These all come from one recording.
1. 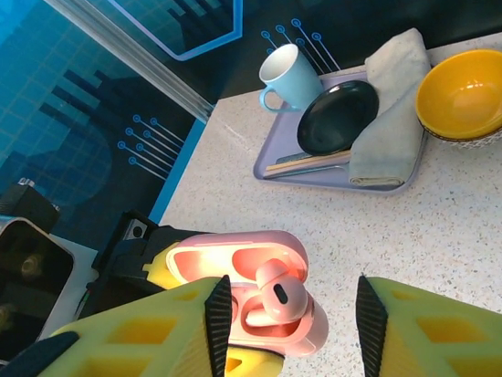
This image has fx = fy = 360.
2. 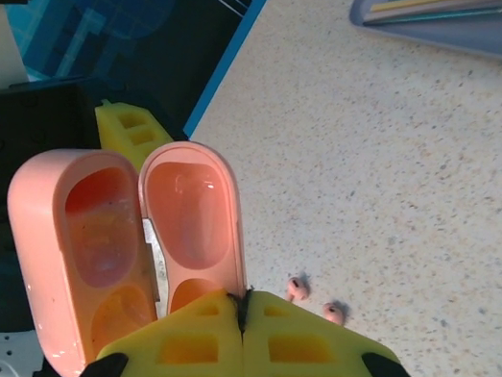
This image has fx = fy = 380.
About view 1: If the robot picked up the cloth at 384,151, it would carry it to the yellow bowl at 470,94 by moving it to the right in the frame.
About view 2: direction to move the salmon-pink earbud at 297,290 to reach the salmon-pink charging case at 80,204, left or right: left
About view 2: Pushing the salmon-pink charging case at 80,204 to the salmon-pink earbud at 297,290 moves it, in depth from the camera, farther
